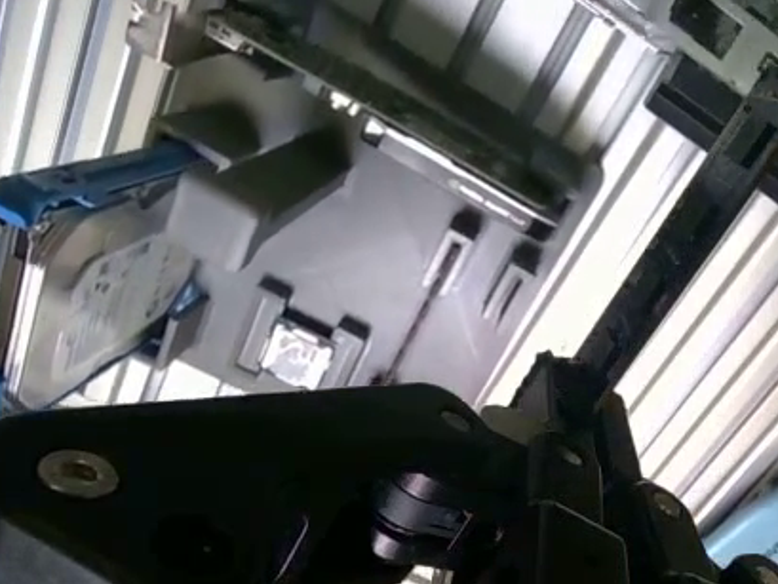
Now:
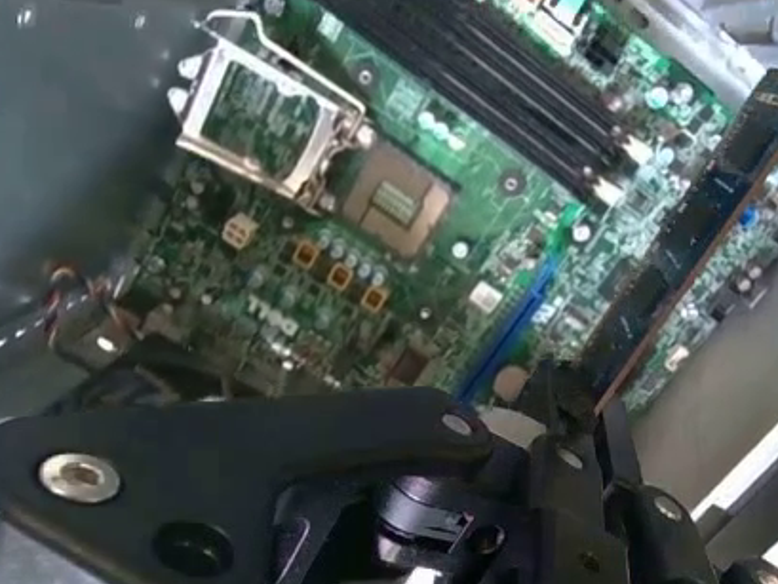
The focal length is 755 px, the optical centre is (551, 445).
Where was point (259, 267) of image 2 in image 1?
out of view
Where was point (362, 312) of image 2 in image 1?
out of view
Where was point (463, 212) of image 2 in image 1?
out of view
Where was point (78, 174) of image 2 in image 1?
out of view
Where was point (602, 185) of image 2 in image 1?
out of view
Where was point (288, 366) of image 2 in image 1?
out of view
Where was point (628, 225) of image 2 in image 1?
out of view
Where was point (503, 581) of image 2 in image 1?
on the gripper
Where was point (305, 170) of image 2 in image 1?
out of view
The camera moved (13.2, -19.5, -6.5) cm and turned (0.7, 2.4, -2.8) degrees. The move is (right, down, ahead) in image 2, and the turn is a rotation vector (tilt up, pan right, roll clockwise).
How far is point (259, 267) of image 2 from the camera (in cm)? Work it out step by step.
Match in image 1: out of view, so can't triangulate
Depth ≈ 36.1 cm
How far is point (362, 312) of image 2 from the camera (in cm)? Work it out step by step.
Match in image 1: out of view, so can't triangulate
Depth ≈ 37.2 cm
